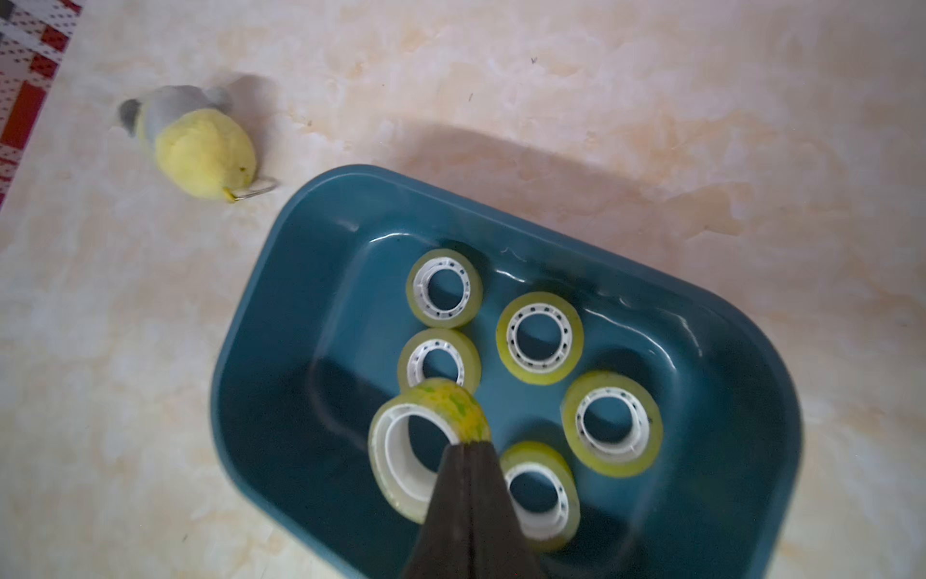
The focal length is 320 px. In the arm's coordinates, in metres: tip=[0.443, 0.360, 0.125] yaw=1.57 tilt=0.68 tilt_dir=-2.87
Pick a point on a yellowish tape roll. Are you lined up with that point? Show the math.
Yellowish tape roll: pixel (548, 529)
Where the gripper would land, going straight down: (501, 410)
Gap right in the picture ≈ 0.024 m
Gap up in the picture ≈ -0.054 m
Picture right, in the arm's axes = (cos(yaw), sin(yaw)) = (cos(1.57), sin(1.57)) = (0.001, 1.000)
Picture up, in the arm's axes = (-sin(yaw), cos(yaw)) = (-1.000, 0.001)
Move = gap right × picture right + gap up × picture up = 0.024 × (0.001, 1.000) + (-0.054) × (-1.000, 0.001) = (0.054, 0.024) m
New position = tip + move = (0.443, 0.360) + (0.054, 0.024) = (0.497, 0.384) m
Distance to move = √(0.054² + 0.024²) = 0.059 m
Lined up (within 0.02 m)? 0.059 ≥ 0.02, so no
